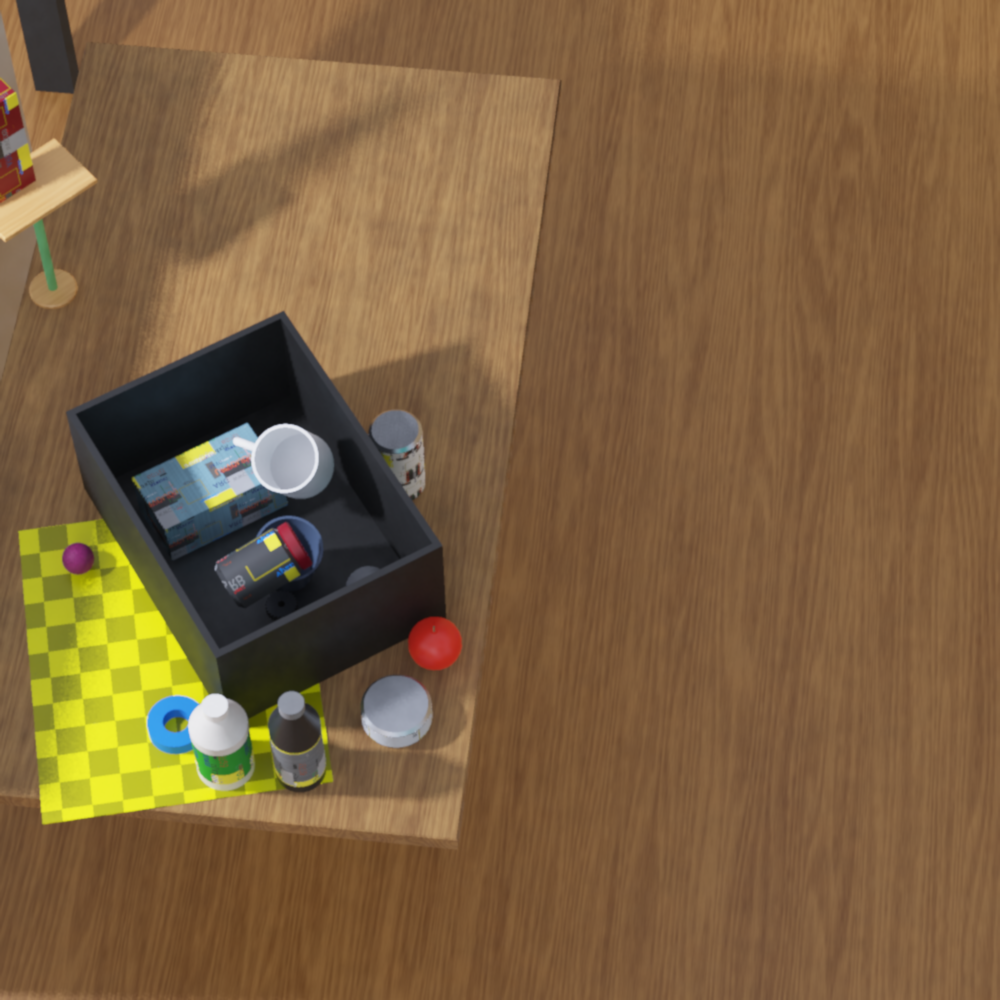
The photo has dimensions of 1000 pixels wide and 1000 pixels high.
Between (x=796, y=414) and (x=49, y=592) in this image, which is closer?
(x=49, y=592)

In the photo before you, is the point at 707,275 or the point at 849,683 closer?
the point at 849,683

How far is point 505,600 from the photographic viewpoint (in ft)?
14.178

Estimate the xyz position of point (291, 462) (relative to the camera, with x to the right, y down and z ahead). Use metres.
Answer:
(-0.257, -0.046, 3.626)

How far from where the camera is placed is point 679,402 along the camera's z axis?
4509 mm

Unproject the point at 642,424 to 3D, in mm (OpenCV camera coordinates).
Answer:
(218, -115, 4488)

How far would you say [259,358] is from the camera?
3688 millimetres

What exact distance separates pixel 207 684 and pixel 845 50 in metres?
1.912

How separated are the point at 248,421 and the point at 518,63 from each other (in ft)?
4.359

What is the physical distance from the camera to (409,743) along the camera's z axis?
3.506 metres

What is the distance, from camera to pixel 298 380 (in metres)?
3.710

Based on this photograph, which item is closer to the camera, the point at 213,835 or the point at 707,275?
the point at 213,835

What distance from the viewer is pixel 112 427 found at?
3634 millimetres

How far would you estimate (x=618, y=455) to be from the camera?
4458mm

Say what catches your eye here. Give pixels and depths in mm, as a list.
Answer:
- ball (78,558): 3617 mm
- box (204,494): 3622 mm

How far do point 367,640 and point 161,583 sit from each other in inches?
10.11

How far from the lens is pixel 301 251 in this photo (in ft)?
12.858

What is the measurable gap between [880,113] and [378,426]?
1.526 meters
